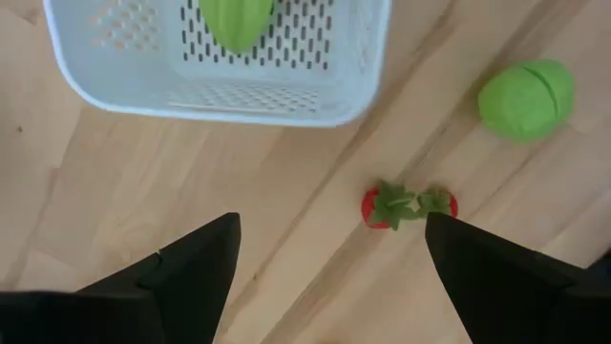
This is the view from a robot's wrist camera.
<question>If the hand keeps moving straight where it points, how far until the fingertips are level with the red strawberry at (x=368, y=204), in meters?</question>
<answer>0.114 meters</answer>
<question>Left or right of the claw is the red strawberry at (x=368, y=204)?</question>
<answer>right</answer>
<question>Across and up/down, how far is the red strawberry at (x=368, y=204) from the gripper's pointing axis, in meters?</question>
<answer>right: 0.034 meters / down: 0.045 meters</answer>
